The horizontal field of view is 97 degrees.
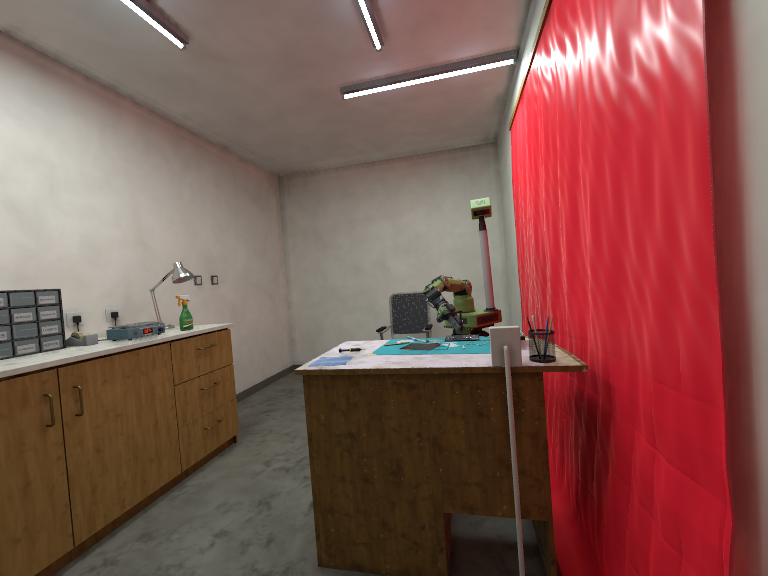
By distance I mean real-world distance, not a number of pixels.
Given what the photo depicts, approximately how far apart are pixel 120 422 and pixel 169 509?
51.7cm

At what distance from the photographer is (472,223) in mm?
3837

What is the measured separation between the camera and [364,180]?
4.105 metres

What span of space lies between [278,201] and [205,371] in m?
2.733

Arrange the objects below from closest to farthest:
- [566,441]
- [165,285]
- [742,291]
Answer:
[742,291]
[566,441]
[165,285]

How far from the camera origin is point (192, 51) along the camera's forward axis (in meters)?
2.011

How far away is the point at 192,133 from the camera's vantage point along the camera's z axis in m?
2.994

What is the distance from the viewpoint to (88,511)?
4.779 feet

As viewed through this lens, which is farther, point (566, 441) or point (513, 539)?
point (566, 441)

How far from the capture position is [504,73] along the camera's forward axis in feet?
8.123

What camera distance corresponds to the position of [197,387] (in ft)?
6.831

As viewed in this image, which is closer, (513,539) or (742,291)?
(742,291)

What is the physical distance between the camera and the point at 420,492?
3.917 ft

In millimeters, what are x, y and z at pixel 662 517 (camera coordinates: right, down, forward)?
(632, 521, 774)

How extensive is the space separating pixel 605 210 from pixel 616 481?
2.663ft

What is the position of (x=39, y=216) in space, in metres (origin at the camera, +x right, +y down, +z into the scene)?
(-1.880, -0.390, 1.862)

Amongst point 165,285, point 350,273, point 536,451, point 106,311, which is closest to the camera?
point 536,451

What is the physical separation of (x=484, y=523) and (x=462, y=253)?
9.288 feet

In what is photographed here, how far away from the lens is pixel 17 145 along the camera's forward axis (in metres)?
1.790

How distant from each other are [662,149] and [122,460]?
2317 mm

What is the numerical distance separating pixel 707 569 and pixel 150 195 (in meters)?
3.259

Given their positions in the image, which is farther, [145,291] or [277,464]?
[145,291]

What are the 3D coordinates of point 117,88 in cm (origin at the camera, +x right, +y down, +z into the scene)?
(-180.1, -134.8, 230.6)
